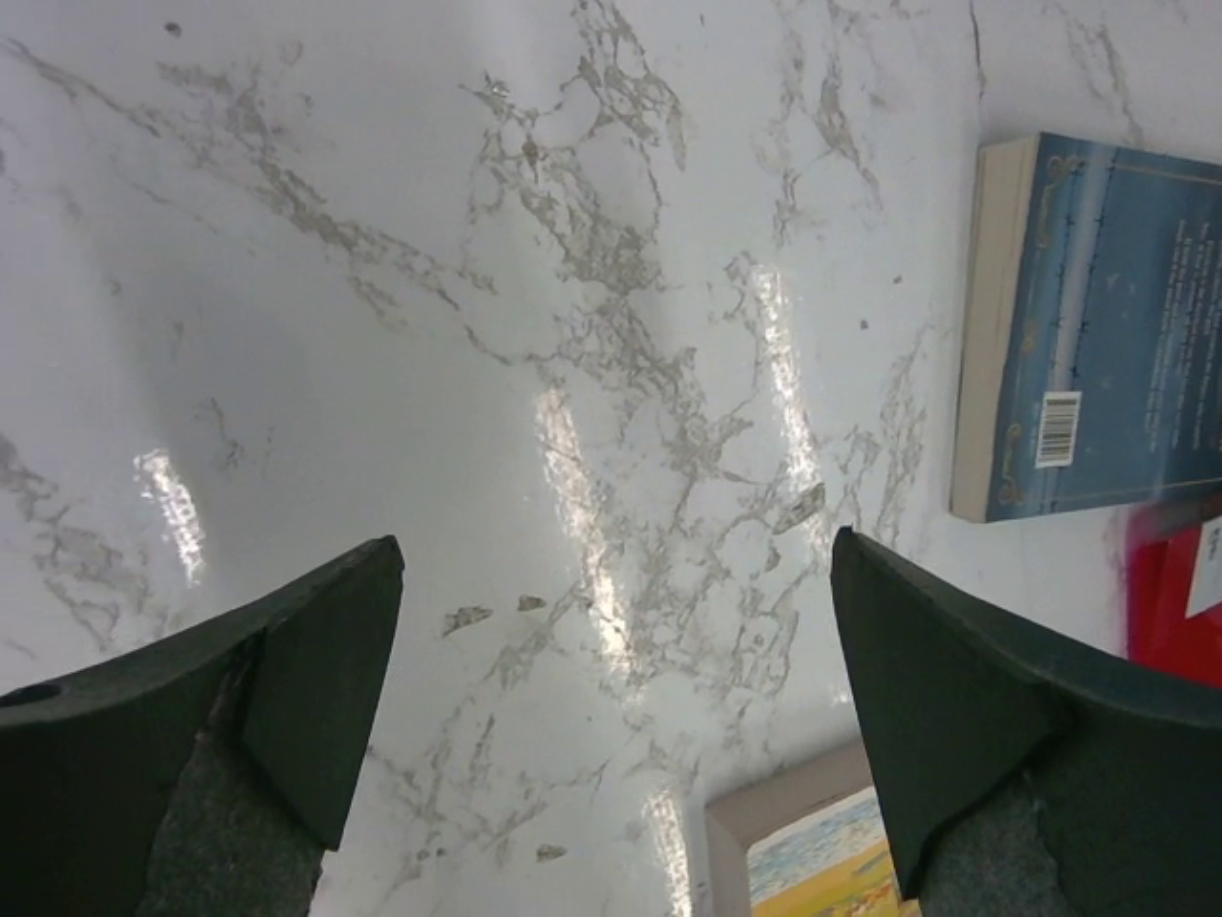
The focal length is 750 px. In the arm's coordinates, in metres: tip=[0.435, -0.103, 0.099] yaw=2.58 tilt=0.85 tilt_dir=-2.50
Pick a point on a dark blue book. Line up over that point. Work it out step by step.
Dark blue book: at (1093, 325)
Where the gripper would land: (509, 495)
Offset right in the image ≈ 0.236 m
Offset up in the image ≈ 0.056 m
Image right, in the arm's axes = (cos(yaw), sin(yaw)) = (cos(2.58), sin(2.58)) = (-0.846, 0.533)
Image up, in the arm's axes = (-sin(yaw), cos(yaw)) = (-0.533, -0.846)
Move = offset right · image right + offset up · image up = 0.236 · (-0.846, 0.533) + 0.056 · (-0.533, -0.846) = (-0.230, 0.078) m
Goal = tip + move = (0.435, -0.103) + (-0.230, 0.078) = (0.205, -0.025) m
Distance to move = √((-0.230)² + 0.078²) = 0.243 m
Already lined up (within 0.02 m)? 0.243 ≥ 0.02, so no
